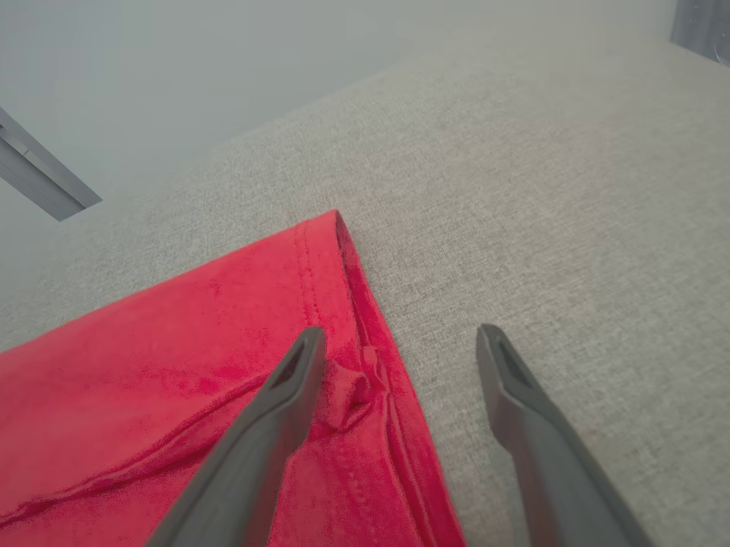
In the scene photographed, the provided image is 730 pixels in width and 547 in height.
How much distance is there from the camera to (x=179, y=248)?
20.2cm

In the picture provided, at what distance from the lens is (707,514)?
0.072 meters

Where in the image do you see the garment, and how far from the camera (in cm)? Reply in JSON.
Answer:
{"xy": [160, 357], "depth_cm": 13.8}

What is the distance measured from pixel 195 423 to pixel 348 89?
0.239 m

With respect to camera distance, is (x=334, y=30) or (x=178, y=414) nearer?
(x=178, y=414)

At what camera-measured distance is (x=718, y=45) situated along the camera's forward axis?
596 millimetres

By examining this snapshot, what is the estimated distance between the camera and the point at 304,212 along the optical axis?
0.186 m

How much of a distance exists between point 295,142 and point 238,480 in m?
0.216

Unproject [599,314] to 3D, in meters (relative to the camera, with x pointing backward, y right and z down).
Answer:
(-0.110, 0.072, 0.012)

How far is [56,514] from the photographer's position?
0.115 metres

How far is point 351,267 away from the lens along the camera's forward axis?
14.8 cm

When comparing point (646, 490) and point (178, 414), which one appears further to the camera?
point (178, 414)

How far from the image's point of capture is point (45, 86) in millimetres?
481

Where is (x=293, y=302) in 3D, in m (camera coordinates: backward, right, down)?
(-0.137, -0.026, 0.011)

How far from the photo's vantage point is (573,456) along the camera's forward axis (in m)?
0.062

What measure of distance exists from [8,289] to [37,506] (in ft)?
0.599

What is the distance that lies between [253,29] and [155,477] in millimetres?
516

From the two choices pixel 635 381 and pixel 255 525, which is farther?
pixel 635 381
